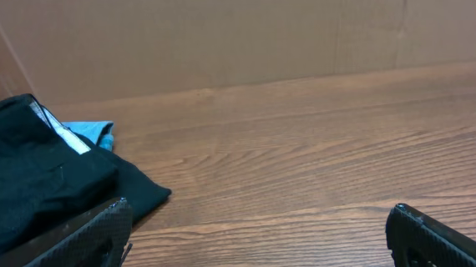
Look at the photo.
The black garment located at (53, 182) lies roughly 27cm from the fingertips.
